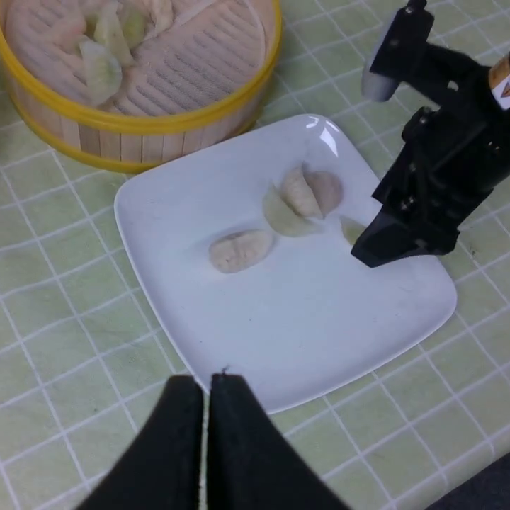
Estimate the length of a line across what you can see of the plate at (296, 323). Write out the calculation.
Real size: about 23.6 cm
Edge pixels: (226, 141), (347, 383)
Size in the image = sqrt((347 - 226)^2 + (383 - 141)^2) = 271 px
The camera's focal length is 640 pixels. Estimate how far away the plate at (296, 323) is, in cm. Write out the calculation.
Distance from the camera = focal length * real size / size in the image = 640 * 23.6 / 271 = 55.7 cm
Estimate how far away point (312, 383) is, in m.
0.503
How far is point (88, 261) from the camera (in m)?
0.534
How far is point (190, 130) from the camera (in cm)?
54.1
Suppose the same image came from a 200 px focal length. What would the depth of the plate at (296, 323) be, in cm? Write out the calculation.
Distance from the camera = focal length * real size / size in the image = 200 * 23.6 / 271 = 17.4 cm
